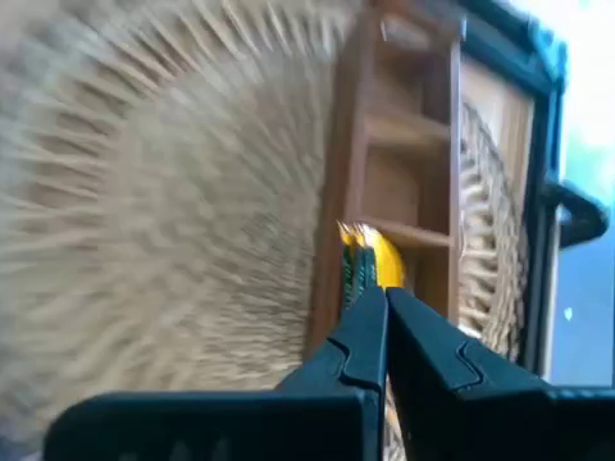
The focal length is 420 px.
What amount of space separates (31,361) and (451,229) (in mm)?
233

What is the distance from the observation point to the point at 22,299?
8.52 inches

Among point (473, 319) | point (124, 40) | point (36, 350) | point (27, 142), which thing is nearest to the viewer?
point (36, 350)

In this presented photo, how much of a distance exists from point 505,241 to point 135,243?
0.878ft

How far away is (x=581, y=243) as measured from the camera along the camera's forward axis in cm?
35.4

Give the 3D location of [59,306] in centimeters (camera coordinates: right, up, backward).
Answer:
(-12.4, -3.8, -22.0)

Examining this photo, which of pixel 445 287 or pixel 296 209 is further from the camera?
pixel 296 209

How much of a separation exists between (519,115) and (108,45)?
0.34 metres

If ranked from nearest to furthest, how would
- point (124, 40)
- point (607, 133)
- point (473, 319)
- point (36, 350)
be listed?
point (36, 350), point (124, 40), point (473, 319), point (607, 133)

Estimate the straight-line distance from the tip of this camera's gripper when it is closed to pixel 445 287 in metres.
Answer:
0.14

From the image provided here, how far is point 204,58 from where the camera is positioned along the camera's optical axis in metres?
0.28

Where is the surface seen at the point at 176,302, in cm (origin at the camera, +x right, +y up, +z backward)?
(-7.1, -4.0, -23.6)

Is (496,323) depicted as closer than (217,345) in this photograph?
No

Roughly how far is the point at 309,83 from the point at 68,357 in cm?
22.4

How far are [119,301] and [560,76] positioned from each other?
16.59 inches

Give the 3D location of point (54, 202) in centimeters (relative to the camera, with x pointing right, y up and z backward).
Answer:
(-13.3, 1.4, -23.3)

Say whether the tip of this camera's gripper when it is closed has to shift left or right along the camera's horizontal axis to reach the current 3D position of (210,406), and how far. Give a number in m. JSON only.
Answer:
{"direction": "left", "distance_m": 0.030}

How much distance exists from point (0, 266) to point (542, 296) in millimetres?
348

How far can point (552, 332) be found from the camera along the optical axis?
30.0 cm

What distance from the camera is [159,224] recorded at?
244 mm

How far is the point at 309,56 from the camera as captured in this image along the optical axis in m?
0.31

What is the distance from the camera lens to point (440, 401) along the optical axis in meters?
0.06

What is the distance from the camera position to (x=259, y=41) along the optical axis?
299 millimetres

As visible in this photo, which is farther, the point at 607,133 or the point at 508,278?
the point at 607,133

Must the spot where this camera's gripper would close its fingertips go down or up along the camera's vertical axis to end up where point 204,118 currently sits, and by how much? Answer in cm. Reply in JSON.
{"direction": "up", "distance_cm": 9.0}

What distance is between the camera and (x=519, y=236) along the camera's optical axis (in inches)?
12.84

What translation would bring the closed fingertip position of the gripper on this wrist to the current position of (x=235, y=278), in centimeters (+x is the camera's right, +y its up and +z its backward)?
(-6.4, -0.9, -14.2)
